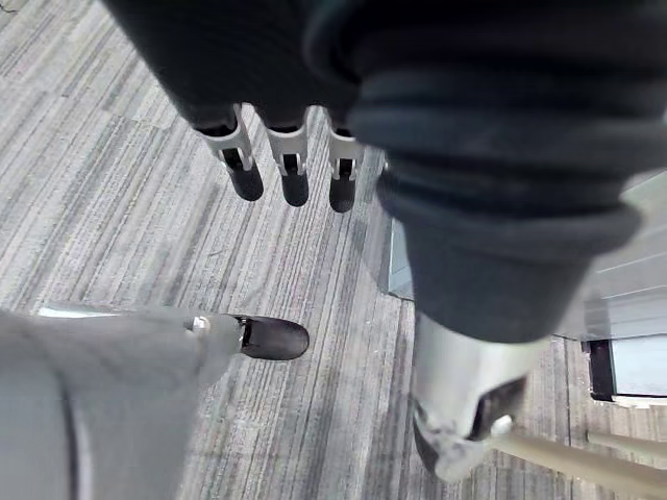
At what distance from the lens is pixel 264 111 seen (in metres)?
0.080

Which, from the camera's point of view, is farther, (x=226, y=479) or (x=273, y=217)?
(x=273, y=217)

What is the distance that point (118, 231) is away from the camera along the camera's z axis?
0.529m

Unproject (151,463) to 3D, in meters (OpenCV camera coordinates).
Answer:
(-0.117, 0.127, 0.195)

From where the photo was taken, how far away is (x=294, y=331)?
0.531 m

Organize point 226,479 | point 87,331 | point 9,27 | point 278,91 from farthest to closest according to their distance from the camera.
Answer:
point 9,27 > point 226,479 > point 87,331 > point 278,91

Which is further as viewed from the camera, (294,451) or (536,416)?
(536,416)

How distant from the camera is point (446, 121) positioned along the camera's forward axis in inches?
1.80

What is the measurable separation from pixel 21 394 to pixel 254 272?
44.1cm

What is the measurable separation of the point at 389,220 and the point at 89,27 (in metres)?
0.721

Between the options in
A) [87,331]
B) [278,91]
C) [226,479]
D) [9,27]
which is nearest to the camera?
[278,91]

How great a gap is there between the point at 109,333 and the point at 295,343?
35.9 cm

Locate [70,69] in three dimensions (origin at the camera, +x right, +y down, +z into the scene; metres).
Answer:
(-0.509, -0.359, 0.590)

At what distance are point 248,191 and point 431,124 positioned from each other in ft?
0.484

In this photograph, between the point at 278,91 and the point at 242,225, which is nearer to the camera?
the point at 278,91

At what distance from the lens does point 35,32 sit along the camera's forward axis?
593mm

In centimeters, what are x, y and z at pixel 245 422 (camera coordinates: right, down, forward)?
(-14.8, 25.5, 49.2)

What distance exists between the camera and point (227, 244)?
1.865 ft

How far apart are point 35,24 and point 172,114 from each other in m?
0.317

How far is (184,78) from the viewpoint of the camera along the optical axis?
61 mm

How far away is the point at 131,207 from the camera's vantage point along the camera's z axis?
0.546 metres

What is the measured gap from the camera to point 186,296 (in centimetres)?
52.4

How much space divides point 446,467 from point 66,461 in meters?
0.163
